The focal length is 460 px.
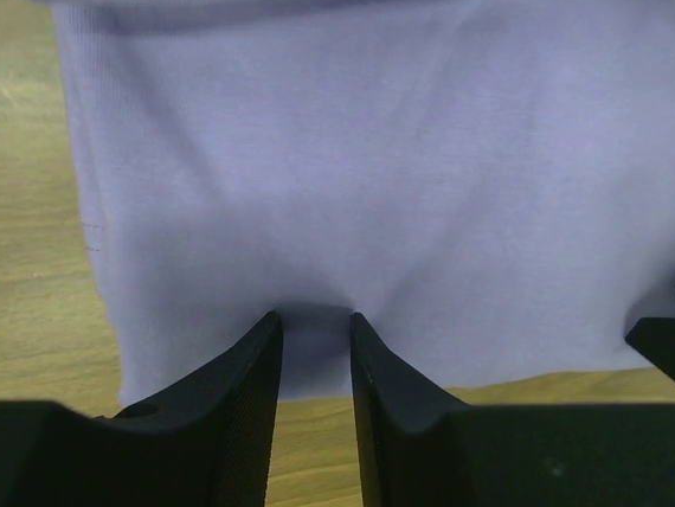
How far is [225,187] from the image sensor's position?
0.435 feet

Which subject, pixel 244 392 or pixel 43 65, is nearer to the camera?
pixel 244 392

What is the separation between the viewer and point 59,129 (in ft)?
0.42

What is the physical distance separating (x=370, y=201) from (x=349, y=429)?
0.308 ft

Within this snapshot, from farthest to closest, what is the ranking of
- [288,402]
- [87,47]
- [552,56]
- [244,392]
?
[288,402]
[552,56]
[87,47]
[244,392]

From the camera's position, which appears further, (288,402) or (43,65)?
(288,402)

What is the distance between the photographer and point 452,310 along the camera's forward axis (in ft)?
0.53

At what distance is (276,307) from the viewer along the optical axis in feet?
0.49

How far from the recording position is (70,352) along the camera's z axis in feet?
0.48

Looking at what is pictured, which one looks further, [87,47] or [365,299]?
[365,299]

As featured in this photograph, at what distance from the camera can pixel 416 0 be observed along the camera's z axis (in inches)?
4.99

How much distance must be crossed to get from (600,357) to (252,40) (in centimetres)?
17.3

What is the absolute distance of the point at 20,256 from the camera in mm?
135

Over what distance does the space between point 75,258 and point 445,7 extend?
0.13 meters

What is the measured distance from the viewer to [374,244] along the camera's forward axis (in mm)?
148

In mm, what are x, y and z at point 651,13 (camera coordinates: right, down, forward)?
(96, -73, 143)

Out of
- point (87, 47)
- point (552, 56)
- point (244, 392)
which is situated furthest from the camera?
point (552, 56)

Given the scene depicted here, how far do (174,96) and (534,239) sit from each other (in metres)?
0.12

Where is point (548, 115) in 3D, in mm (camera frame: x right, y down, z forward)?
(67, -43, 147)

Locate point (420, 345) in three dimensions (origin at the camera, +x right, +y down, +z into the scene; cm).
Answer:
(3.0, 3.3, 16.5)

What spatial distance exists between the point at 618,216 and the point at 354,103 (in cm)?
10.3

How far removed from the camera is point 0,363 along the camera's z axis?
0.14 meters

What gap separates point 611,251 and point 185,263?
0.481 ft
